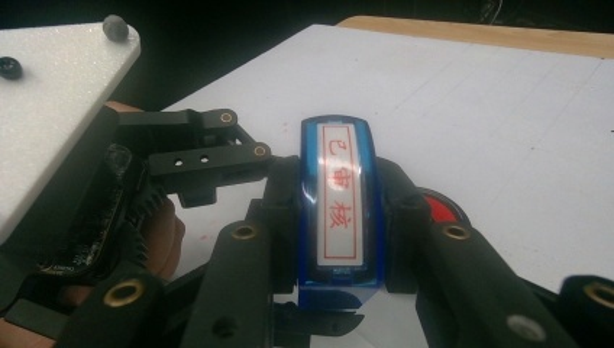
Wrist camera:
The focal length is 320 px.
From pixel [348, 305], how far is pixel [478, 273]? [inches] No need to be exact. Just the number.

2

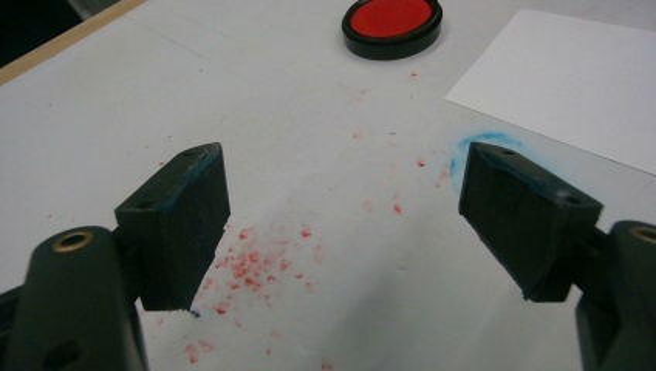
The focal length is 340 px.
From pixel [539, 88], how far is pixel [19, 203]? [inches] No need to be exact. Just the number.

13

